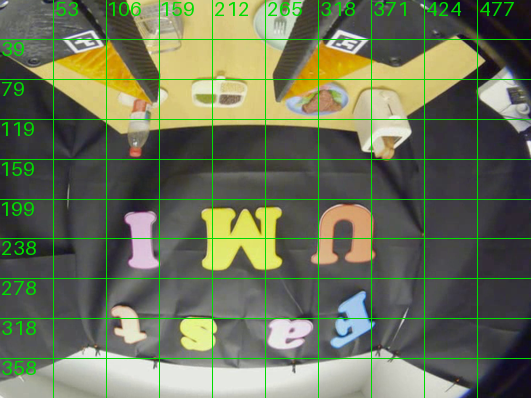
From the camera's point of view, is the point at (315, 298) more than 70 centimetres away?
Yes
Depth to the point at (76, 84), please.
Maybe 40.0 centimetres.
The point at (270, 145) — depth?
Its depth is about 101.6 centimetres.
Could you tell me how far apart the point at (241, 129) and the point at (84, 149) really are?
It comes to 76.6 centimetres.
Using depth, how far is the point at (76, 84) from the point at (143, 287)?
97.3 centimetres
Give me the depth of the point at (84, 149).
The camera is 84.5 centimetres from the point at (84, 149).
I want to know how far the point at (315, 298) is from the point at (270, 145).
80.4 centimetres or so.
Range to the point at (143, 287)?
88.3 centimetres or so.
